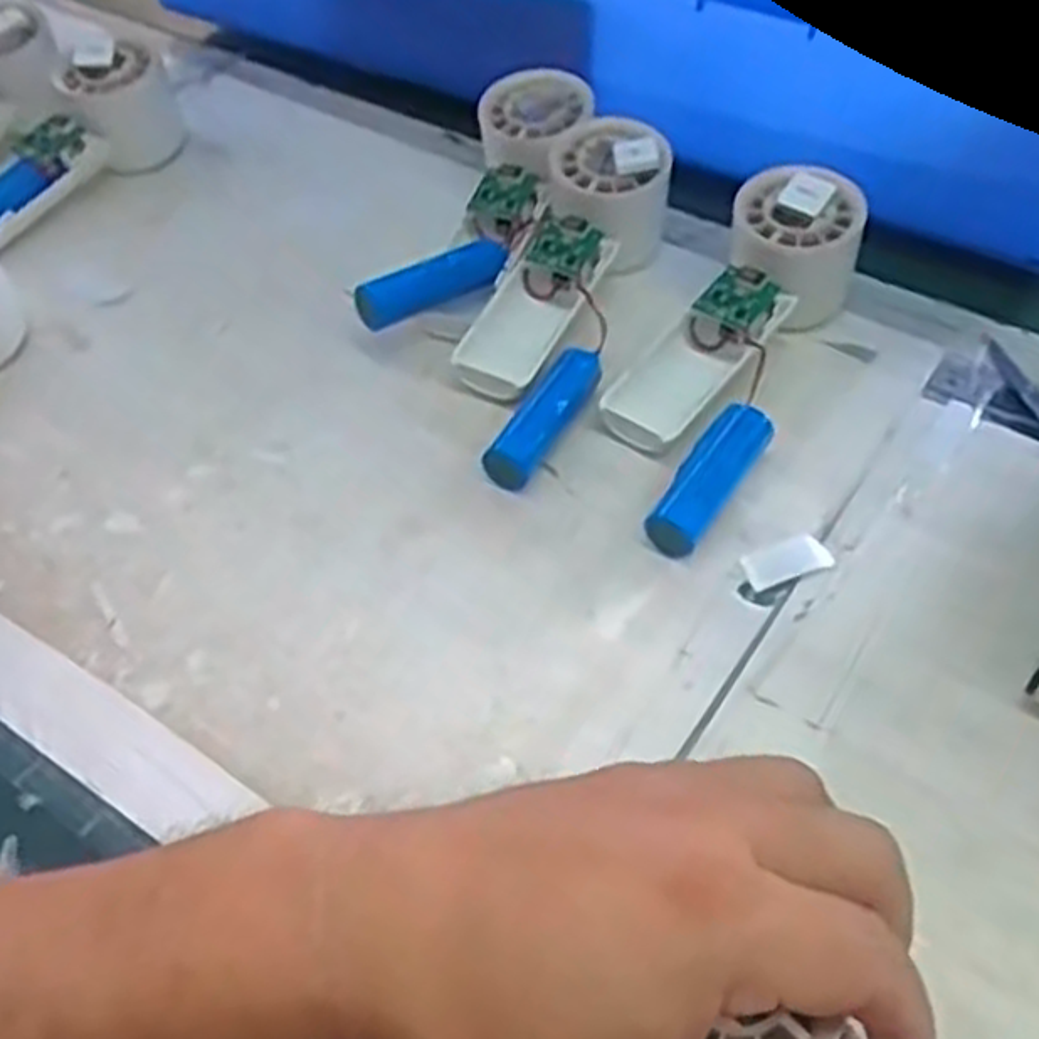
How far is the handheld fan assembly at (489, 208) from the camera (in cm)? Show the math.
Edges: (555, 70), (380, 330)
Actual size ≈ 15.1 cm
Size in pixels = √((555 - 380)² + (330 - 70)²) = 313 px
Focal length ≈ 1110 px
Depth = focal length · actual size / size in pixels = 1110 · 15.1 / 313 = 53.5 cm
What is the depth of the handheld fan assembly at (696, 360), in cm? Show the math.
Edges: (863, 193), (644, 525)
Actual size ≈ 16.8 cm
Size in pixels = √((863 - 644)² + (525 - 193)²) = 398 px
Depth = focal length · actual size / size in pixels = 1110 · 16.8 / 398 = 46.9 cm
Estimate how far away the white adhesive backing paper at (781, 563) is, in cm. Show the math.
Edges: (744, 580), (828, 549)
Actual size ≈ 3.4 cm
Size in pixels = √((828 - 744)² + (580 - 549)²) = 90 px
Depth = focal length · actual size / size in pixels = 1110 · 3.4 / 90 = 41.9 cm
